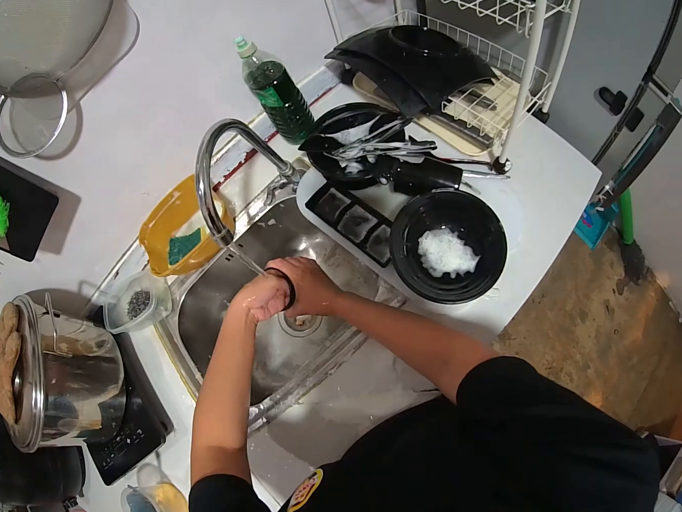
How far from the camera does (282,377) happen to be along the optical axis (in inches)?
25.28

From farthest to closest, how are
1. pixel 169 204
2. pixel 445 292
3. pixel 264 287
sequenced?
1. pixel 169 204
2. pixel 264 287
3. pixel 445 292

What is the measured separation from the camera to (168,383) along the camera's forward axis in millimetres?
516

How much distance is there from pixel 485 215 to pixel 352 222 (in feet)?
0.714

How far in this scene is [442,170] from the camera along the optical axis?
0.457 meters

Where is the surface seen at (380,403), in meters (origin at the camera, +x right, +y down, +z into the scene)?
(0.064, 0.222, 0.431)

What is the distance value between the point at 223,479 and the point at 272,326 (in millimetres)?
444

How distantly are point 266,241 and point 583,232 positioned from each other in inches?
57.86

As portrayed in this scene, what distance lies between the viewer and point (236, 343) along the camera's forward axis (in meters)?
0.412

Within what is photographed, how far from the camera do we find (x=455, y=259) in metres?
0.456

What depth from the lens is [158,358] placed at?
539mm

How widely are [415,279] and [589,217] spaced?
4.556ft

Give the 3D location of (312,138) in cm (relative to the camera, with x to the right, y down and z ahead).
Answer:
(-4.7, -20.5, 52.0)

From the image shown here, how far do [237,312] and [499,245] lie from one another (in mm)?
395

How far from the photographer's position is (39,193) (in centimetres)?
30.2

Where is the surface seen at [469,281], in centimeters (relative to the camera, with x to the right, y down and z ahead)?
(18.7, 3.6, 42.4)

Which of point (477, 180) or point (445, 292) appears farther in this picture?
point (477, 180)

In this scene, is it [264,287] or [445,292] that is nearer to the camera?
[445,292]

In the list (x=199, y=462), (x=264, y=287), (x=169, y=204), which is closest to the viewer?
(x=199, y=462)

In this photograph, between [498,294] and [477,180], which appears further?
[477,180]

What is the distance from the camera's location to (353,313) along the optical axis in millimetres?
454

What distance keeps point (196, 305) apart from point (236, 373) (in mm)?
398

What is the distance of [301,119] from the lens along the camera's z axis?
22.16 inches
